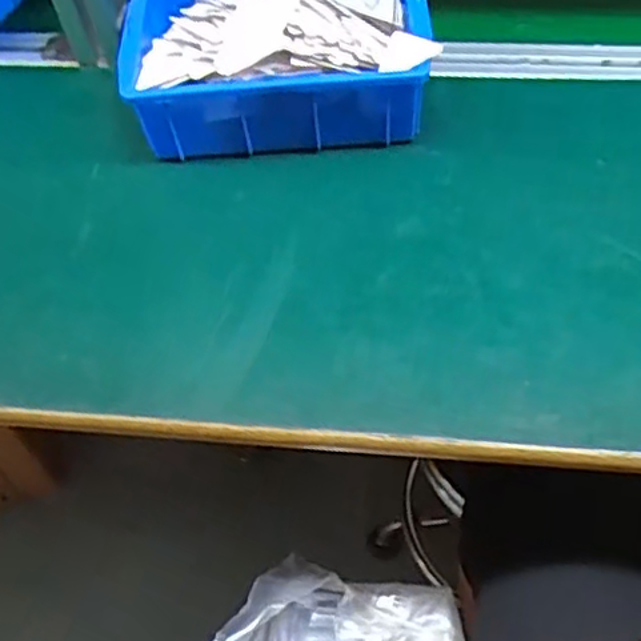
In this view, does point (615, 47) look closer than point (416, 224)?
No

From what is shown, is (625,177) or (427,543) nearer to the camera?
(625,177)

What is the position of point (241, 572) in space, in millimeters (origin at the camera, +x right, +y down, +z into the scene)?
(-109, 350, 1091)

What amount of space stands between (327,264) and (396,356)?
81mm

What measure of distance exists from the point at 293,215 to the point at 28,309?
0.17 meters

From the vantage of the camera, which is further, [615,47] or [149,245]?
[615,47]

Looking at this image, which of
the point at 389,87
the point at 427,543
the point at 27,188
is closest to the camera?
the point at 389,87

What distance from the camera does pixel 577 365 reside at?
1.405 feet

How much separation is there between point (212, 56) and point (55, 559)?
0.83 meters

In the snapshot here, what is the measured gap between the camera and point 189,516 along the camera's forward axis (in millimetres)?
1093

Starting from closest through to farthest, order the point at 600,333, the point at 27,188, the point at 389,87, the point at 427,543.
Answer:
the point at 600,333
the point at 389,87
the point at 27,188
the point at 427,543

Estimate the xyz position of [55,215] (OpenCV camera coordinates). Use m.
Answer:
(-0.178, -0.071, 0.523)

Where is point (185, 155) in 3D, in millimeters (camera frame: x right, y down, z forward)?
(-93, -114, 536)

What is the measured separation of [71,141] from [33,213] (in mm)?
69

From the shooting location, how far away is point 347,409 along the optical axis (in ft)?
1.40

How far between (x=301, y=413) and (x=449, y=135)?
23.4 centimetres

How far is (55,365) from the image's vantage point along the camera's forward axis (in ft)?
1.49

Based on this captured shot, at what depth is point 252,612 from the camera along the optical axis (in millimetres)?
532

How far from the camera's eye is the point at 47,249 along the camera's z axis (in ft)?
1.66

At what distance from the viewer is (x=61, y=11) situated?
1.861ft

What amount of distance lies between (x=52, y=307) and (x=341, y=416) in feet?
0.63

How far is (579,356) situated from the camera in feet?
1.41

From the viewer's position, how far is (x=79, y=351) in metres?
0.46
